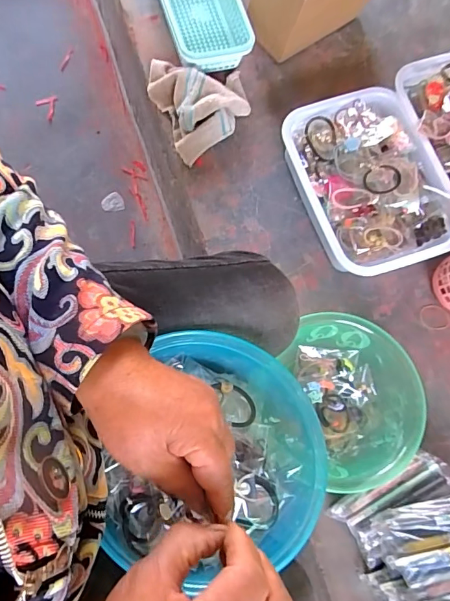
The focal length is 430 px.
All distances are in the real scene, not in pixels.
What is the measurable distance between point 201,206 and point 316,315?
0.263m

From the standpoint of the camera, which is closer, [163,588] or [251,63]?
[163,588]

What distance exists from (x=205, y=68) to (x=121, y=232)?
0.338 metres

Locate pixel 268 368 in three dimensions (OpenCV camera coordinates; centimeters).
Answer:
(3.2, 6.4, 42.1)

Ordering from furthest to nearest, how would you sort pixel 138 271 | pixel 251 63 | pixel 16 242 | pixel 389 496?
pixel 251 63, pixel 389 496, pixel 138 271, pixel 16 242

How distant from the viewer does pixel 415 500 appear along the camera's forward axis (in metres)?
0.650

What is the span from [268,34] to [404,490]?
0.753 metres

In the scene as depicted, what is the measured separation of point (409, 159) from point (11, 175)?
0.628 m

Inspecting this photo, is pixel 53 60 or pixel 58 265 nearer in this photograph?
pixel 58 265

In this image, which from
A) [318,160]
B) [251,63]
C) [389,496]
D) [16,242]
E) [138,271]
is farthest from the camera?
[251,63]

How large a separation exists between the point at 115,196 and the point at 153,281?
543 millimetres

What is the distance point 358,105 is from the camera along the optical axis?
762 mm

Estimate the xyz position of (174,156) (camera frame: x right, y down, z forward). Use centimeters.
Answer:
(-10.2, -24.9, 75.3)

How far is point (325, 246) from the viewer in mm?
773

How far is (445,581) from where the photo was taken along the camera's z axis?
1.937 feet

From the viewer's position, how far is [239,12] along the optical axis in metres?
0.803

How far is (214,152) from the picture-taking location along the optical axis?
2.531 ft

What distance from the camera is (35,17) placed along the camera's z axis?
38.44 inches

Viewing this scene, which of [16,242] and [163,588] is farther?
[16,242]

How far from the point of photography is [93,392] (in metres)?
0.239

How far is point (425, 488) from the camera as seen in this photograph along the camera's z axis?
0.659 m

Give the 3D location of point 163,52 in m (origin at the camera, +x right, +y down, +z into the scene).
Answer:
(-0.124, -0.441, 0.781)

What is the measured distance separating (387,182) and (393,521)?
48.4cm
